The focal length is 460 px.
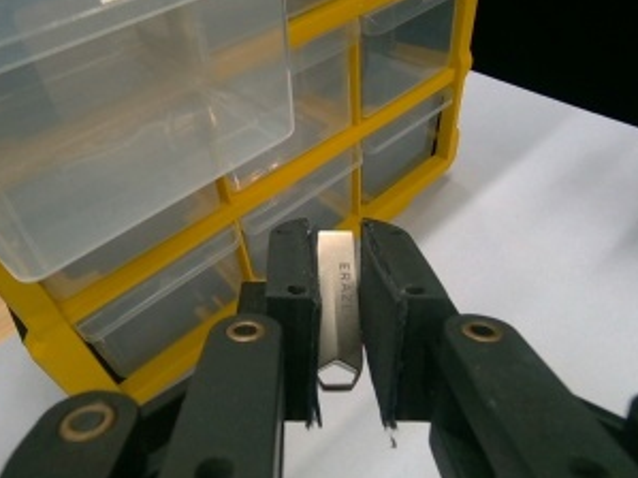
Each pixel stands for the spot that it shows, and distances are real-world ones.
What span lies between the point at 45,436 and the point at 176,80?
0.375 ft

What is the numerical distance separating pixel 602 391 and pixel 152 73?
0.346 meters

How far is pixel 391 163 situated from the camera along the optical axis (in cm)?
43.0

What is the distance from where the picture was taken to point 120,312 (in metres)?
0.271

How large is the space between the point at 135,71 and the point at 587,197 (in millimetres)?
450

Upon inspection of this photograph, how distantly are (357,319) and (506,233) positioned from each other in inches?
14.91

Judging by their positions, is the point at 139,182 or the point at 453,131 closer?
the point at 139,182

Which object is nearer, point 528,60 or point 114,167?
point 114,167

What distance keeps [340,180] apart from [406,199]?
0.097 m

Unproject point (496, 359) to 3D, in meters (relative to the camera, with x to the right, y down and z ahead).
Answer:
(0.025, 0.017, 0.066)

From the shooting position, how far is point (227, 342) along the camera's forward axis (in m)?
0.069

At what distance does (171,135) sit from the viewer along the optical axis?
14.8 cm

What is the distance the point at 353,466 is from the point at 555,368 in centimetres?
16.2

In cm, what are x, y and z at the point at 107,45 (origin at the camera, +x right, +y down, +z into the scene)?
(-5.7, -5.2, 12.0)

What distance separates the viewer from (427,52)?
0.375 meters

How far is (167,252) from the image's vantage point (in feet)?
0.915

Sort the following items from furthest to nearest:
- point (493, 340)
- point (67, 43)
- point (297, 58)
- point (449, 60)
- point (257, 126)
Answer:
point (449, 60) > point (297, 58) > point (257, 126) > point (67, 43) > point (493, 340)

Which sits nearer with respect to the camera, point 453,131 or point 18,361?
point 18,361

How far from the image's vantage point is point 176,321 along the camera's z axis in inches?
12.91

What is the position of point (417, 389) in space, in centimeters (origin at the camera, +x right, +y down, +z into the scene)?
(1.7, 2.6, 8.1)

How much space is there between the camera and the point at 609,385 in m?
0.331

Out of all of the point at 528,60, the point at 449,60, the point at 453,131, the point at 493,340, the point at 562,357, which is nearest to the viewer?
the point at 493,340

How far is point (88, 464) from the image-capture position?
49 millimetres
